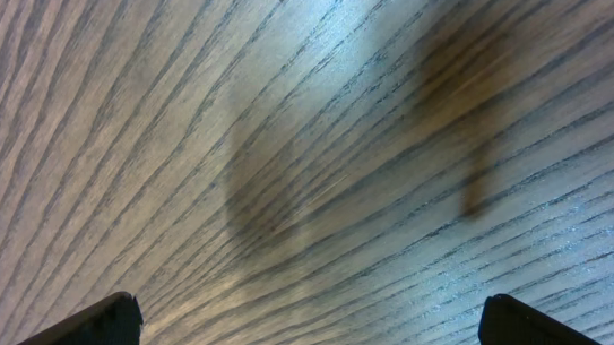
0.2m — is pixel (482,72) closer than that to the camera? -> Yes
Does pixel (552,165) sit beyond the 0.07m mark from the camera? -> Yes
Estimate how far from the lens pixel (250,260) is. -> Roughly 0.144m
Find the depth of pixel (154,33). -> Roughly 0.121m
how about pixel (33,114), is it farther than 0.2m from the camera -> No
